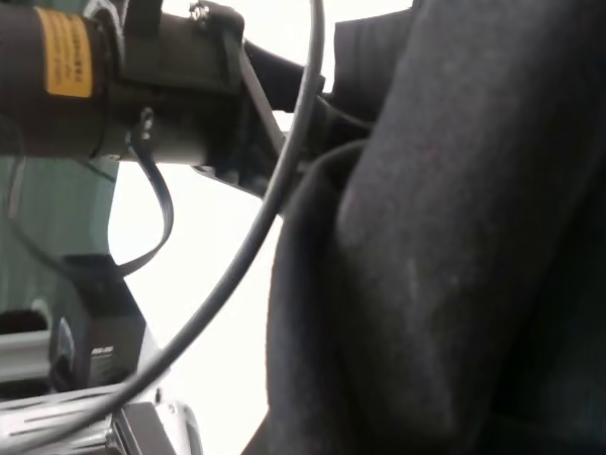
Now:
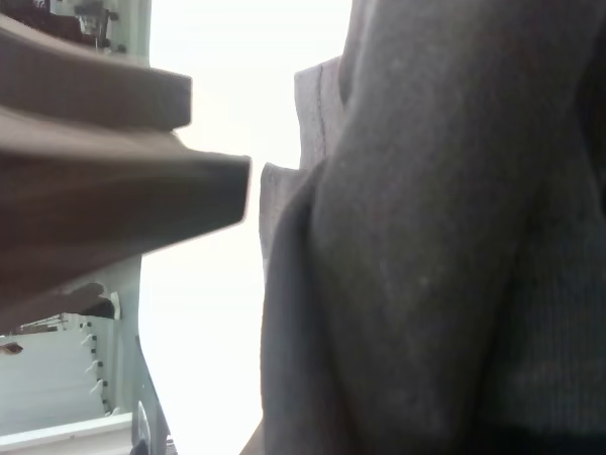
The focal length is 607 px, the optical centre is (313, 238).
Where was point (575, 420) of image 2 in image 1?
on the gripper
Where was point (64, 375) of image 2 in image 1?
out of view
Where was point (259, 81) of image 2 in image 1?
[284, 22]
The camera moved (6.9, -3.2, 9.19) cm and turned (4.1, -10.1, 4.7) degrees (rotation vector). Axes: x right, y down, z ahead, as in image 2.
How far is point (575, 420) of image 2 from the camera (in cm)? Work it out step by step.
Match in image 1: it moves with the camera, so can't triangulate
Depth ≈ 9.3 cm
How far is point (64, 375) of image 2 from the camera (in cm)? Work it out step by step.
Match in image 1: out of view, so can't triangulate
Depth ≈ 341.8 cm
